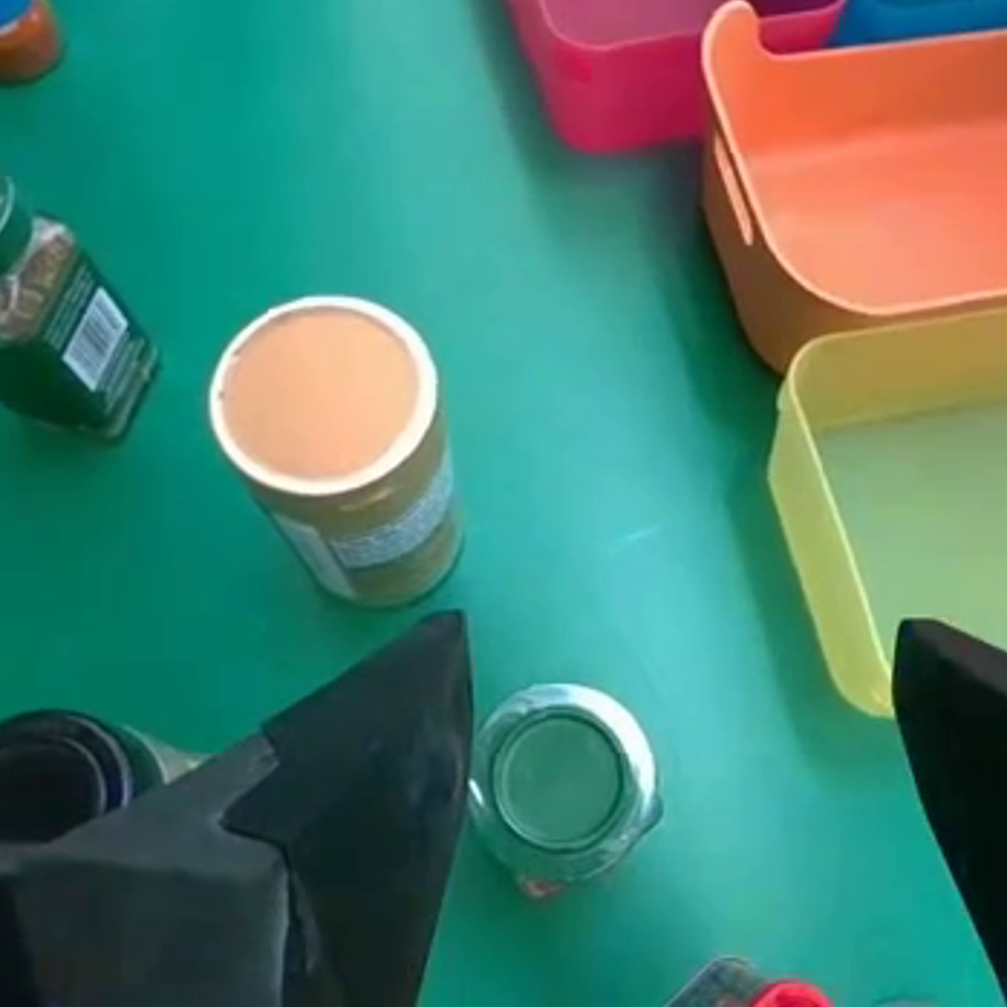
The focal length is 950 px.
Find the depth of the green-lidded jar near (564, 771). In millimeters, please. about 215 millimeters
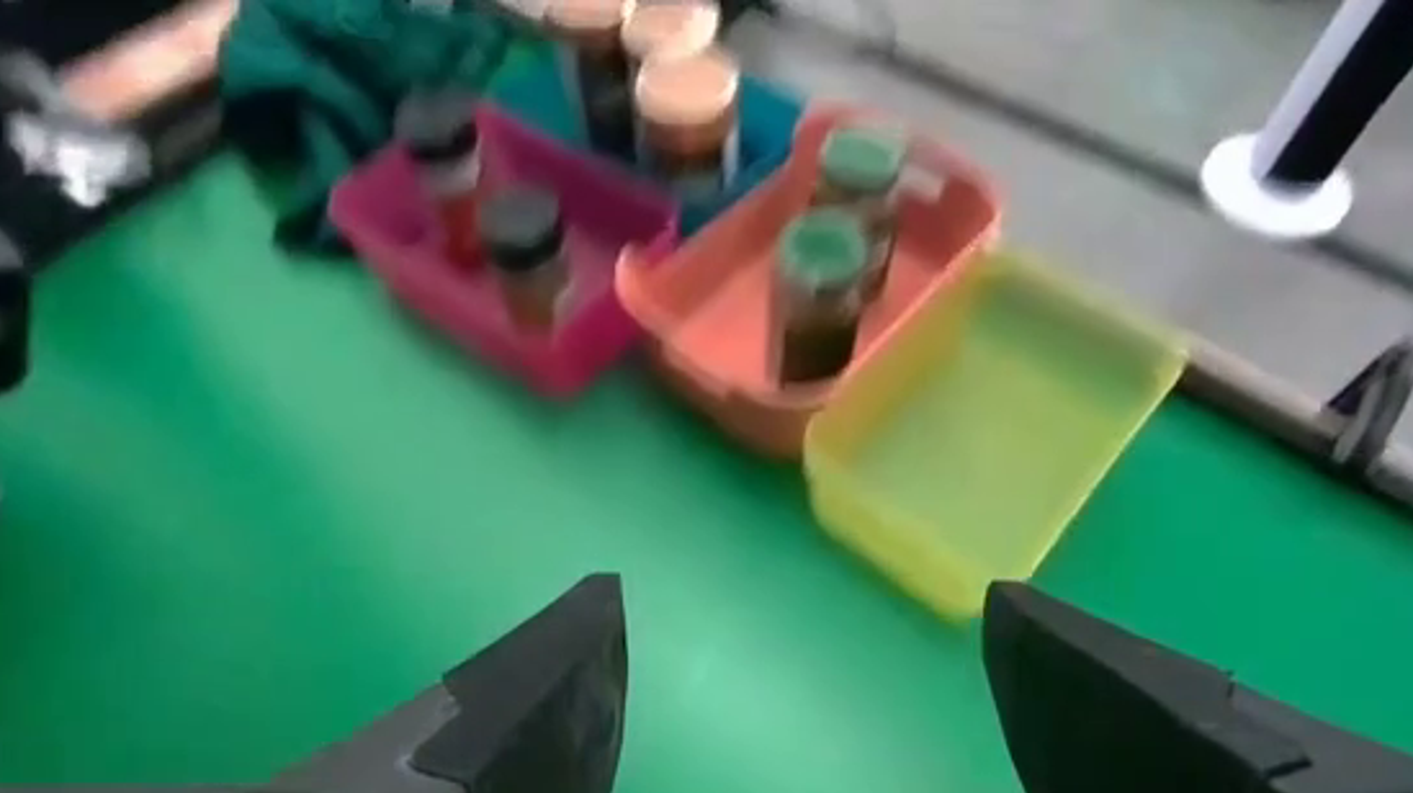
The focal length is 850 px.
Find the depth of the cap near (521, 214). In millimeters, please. about 433 millimeters
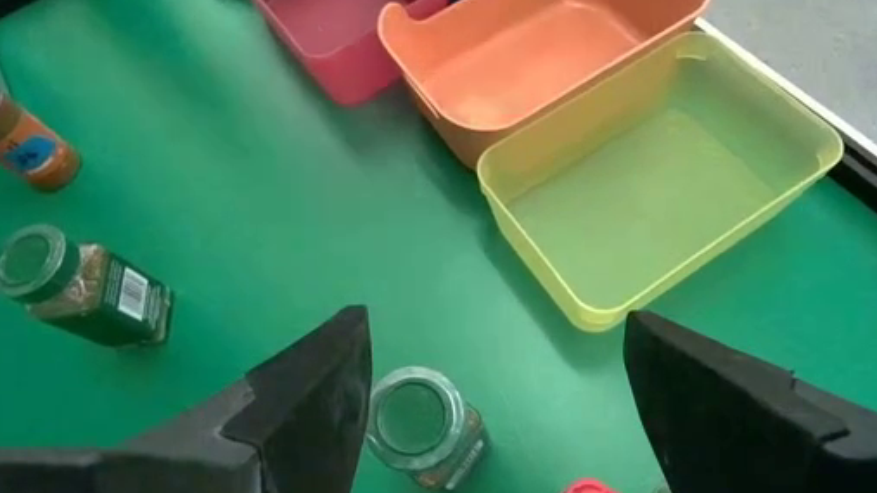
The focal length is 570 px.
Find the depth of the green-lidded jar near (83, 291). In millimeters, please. about 323 millimeters
